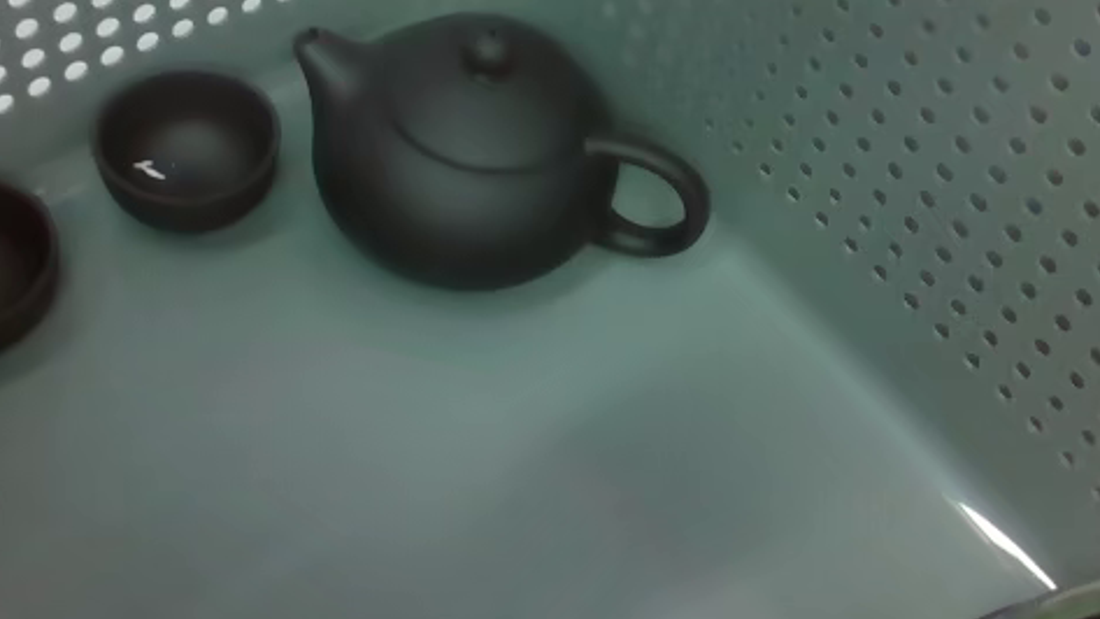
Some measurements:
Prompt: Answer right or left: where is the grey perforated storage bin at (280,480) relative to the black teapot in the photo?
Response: Left

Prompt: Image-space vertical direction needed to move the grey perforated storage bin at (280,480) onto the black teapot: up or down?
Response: Up

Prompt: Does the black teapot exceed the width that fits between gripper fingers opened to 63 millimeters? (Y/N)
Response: Y

